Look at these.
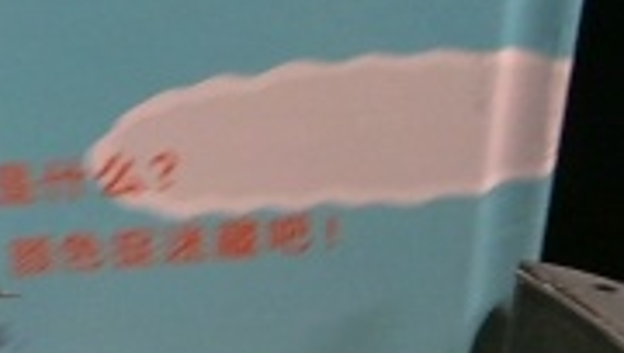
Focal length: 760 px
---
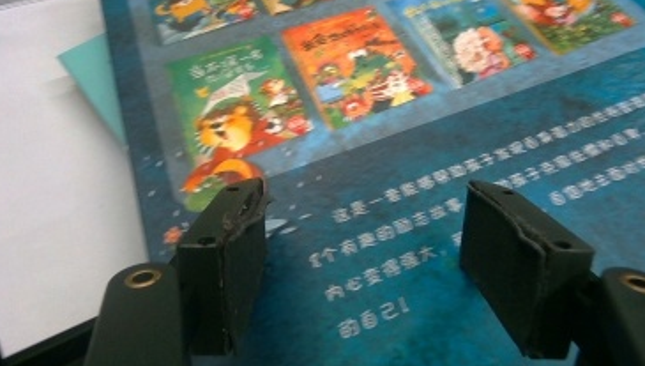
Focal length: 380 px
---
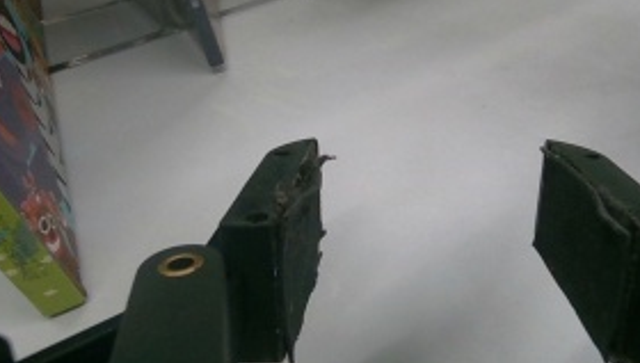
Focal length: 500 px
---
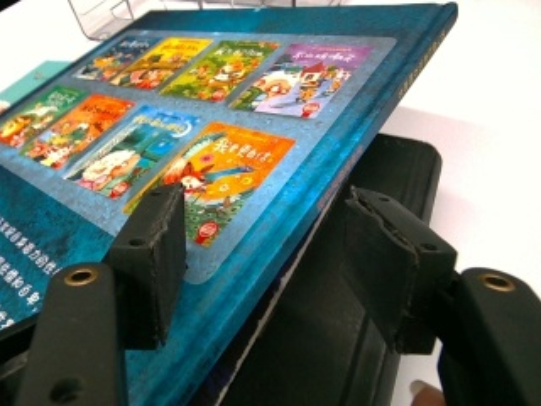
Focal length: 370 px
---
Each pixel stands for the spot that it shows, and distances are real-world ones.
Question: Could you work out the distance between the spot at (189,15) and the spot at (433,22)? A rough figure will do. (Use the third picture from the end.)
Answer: I'd say 12 centimeters.

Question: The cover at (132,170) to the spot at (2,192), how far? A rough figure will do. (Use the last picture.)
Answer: I'd say 7 centimeters.

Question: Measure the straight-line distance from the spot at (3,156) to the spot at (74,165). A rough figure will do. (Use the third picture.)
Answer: Straight line: 6 centimeters.

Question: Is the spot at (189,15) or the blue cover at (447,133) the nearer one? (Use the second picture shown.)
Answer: Going with the blue cover at (447,133).

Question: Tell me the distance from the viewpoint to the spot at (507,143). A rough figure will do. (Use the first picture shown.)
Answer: Depth: 11 centimeters.

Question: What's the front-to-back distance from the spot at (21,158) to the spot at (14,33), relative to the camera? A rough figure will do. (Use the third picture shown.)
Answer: The spot at (14,33) is farther by 4 centimeters.

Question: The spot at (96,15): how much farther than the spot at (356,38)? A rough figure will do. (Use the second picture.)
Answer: Roughly 3 centimeters.

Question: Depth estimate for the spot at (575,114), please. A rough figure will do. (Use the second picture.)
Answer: Estimated at 16 centimeters.

